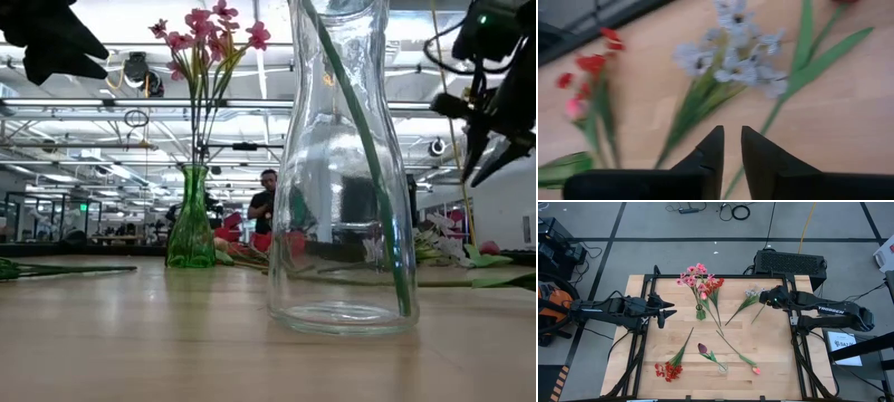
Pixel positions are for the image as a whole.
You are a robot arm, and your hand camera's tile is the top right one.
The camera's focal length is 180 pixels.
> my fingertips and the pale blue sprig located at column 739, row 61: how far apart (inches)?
4.9
